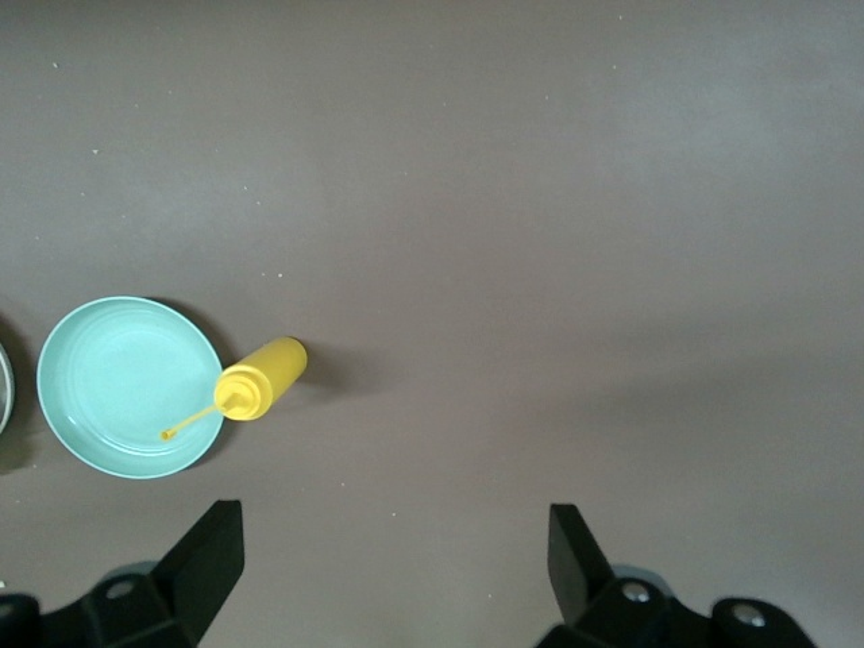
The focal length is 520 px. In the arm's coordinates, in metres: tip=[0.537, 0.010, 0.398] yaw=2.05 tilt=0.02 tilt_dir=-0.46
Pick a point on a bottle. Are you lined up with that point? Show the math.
Bottle: pixel (253, 384)
Spot straight below the gripper: (427, 335)
Error right in the picture ≈ -0.137 m
Error up in the picture ≈ -0.017 m
Picture right, in the arm's axes = (cos(yaw), sin(yaw)) = (cos(2.05), sin(2.05)) = (-0.461, 0.887)
Picture up, in the arm's axes = (-sin(yaw), cos(yaw)) = (-0.887, -0.461)
Move = error right * picture right + error up * picture up = -0.137 * (-0.461, 0.887) + (-0.017) * (-0.887, -0.461) = (0.078, -0.114) m
Target = tip + move = (0.537, 0.010) + (0.078, -0.114) = (0.615, -0.104) m
Distance to move = sqrt(0.078^2 + (-0.114)^2) = 0.138 m
Lined up (within 0.02 m)? 0.138 >= 0.02, so no
